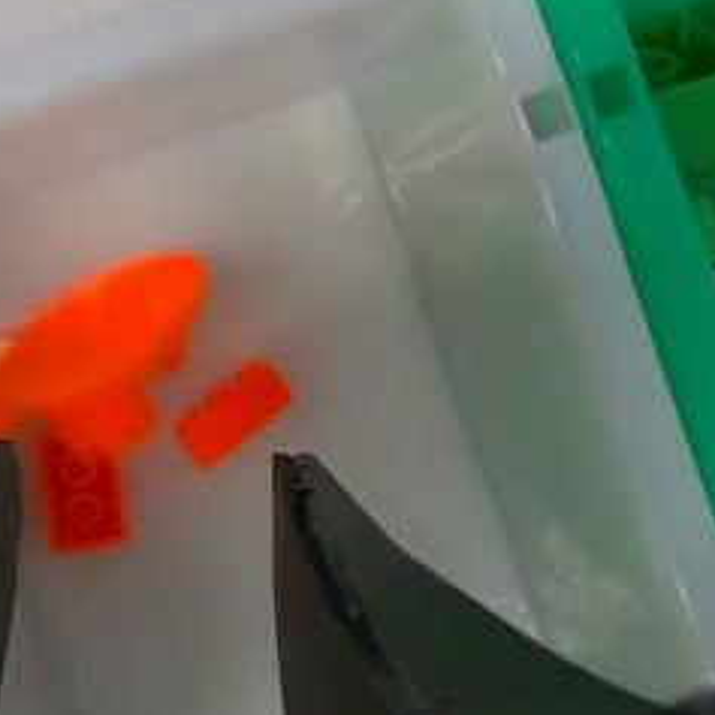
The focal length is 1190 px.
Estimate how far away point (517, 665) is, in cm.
8.1
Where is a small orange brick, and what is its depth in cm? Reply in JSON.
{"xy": [257, 396], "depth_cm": 23.8}
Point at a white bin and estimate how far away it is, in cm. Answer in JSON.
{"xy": [336, 119], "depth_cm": 24.7}
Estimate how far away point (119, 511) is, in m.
0.236
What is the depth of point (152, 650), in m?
0.244
